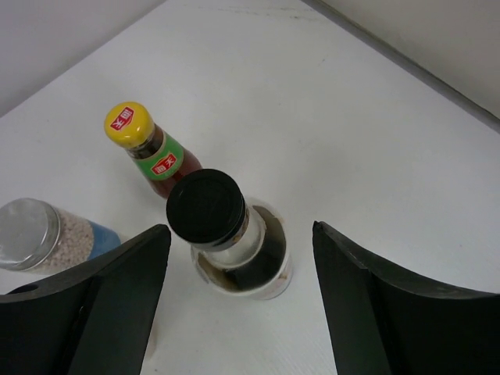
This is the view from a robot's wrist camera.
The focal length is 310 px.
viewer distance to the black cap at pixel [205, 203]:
12.2 cm
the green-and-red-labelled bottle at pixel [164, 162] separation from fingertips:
12.9 cm
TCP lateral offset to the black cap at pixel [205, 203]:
left by 1.3 cm
